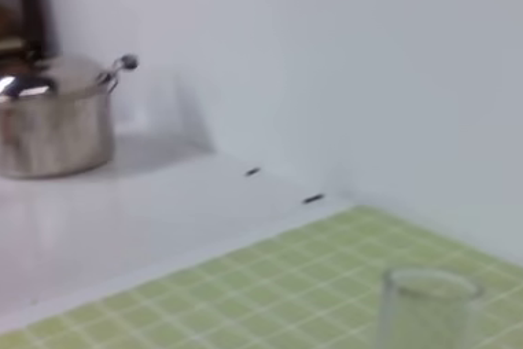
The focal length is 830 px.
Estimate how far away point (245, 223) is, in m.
1.014
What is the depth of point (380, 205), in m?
1.018
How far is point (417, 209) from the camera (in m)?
0.972
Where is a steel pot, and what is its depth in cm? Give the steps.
Pixel: (50, 106)
Endpoints: (57, 58), (67, 173)
Size in the image = sqrt((67 - 57)**2 + (173 - 58)**2) = 115 px
Real size ~ 16.7 cm
Depth = focal length * real size / size in the image = 830 * 16.7 / 115 = 120.5 cm
